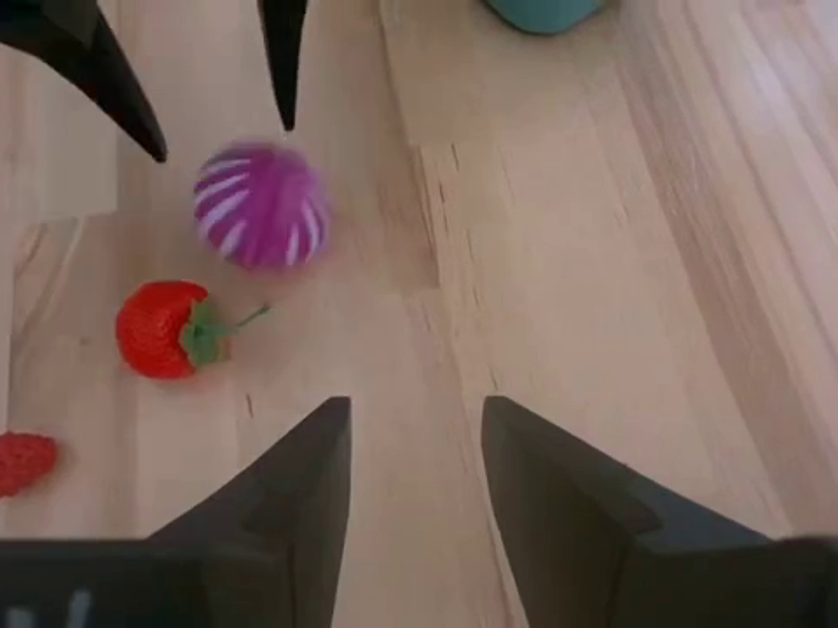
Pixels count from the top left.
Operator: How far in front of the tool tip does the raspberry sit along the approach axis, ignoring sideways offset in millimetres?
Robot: ~77 mm
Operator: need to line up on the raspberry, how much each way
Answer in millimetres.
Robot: Left 140 mm, down 65 mm
